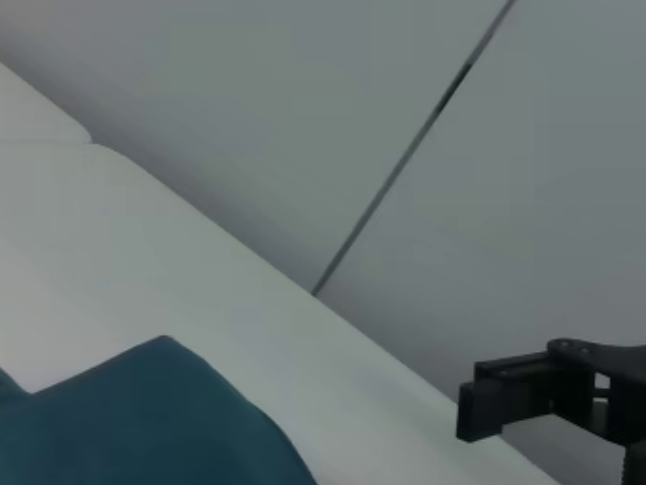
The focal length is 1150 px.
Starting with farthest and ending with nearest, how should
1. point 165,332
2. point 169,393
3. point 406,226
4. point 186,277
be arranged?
1. point 406,226
2. point 186,277
3. point 165,332
4. point 169,393

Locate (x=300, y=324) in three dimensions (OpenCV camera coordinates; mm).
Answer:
(-15, 55, 767)

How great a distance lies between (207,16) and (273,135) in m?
0.106

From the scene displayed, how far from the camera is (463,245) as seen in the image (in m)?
0.834

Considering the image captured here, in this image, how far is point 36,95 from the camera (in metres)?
0.881

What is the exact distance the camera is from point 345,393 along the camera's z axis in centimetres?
70.6

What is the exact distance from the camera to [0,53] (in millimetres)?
933

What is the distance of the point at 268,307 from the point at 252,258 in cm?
8.5

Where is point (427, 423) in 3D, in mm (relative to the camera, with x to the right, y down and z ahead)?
(66, 115, 742)

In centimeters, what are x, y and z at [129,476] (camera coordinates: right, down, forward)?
(-7.0, 8.5, 42.1)

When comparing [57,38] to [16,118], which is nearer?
[16,118]

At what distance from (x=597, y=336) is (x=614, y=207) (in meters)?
0.090

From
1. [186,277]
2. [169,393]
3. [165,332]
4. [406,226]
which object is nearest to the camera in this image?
[169,393]

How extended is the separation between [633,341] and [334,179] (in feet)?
0.786

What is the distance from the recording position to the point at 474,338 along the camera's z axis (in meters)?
0.839

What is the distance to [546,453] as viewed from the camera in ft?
2.719

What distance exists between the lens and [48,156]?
2.526 feet

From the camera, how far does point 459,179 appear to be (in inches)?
32.63

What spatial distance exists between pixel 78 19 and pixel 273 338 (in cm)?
34.7

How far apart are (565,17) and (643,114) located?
8.4cm

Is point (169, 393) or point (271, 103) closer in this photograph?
point (169, 393)

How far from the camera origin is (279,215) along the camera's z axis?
0.875 metres

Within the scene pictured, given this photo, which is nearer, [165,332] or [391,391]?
[165,332]
